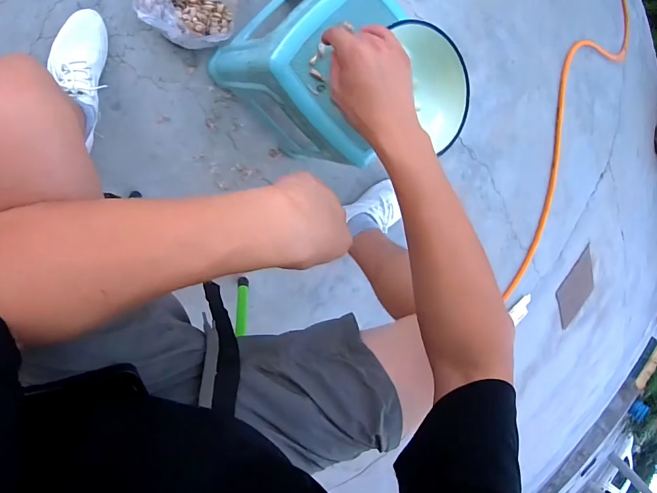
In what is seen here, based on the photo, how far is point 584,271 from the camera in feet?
5.684

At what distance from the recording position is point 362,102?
14.08 inches

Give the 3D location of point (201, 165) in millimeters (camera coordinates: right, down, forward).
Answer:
(-250, -162, 768)

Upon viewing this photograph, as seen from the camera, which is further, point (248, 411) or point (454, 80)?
point (454, 80)

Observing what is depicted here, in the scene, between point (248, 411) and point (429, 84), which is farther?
point (429, 84)

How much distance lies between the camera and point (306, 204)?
0.296 m

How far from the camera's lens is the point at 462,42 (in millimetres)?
973

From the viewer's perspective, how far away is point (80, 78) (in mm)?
533

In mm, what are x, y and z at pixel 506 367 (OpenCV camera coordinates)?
(172, 114, 346)

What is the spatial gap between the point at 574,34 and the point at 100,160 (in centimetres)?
171.6

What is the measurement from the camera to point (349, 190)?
0.965 metres

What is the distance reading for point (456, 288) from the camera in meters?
0.349

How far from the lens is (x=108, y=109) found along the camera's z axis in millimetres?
639

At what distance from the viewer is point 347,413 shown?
1.559 ft

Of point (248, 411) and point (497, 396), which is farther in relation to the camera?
point (248, 411)

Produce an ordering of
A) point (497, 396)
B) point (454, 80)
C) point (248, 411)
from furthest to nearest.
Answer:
1. point (454, 80)
2. point (248, 411)
3. point (497, 396)

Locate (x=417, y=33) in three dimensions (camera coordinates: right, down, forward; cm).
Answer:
(14.0, -29.6, 51.7)

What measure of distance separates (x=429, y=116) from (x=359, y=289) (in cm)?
62.0

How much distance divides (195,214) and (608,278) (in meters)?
2.509

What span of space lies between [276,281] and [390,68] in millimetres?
703

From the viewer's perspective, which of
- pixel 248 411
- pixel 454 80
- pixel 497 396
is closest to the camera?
pixel 497 396

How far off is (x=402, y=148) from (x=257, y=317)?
2.400 feet

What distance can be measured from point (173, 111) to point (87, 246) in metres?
0.588
